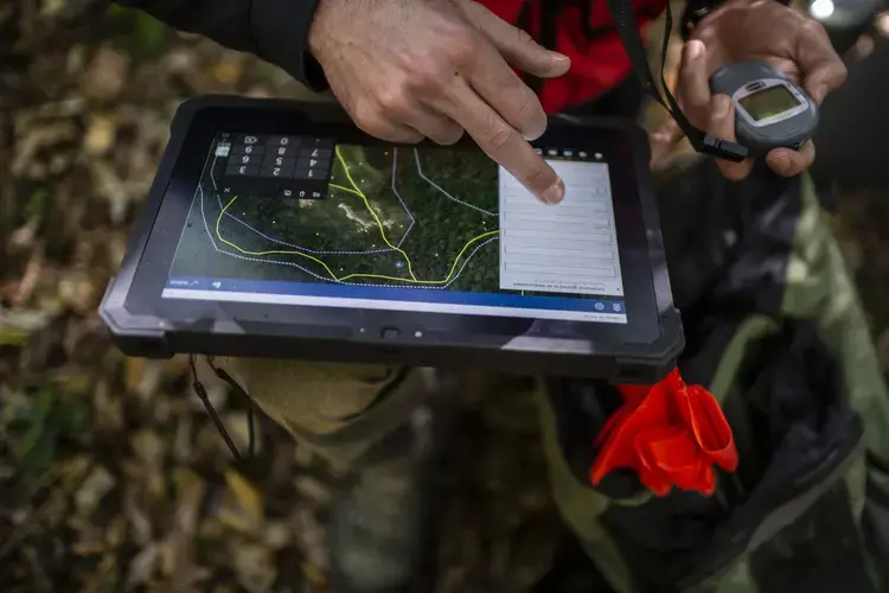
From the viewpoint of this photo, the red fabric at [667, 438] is 64 centimeters away.
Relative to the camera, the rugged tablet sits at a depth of 62 centimeters.
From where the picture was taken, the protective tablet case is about 58 centimeters away.
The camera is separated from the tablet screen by 63 centimeters.
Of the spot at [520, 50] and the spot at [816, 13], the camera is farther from the spot at [816, 13].
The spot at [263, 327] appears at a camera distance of 58 centimeters.
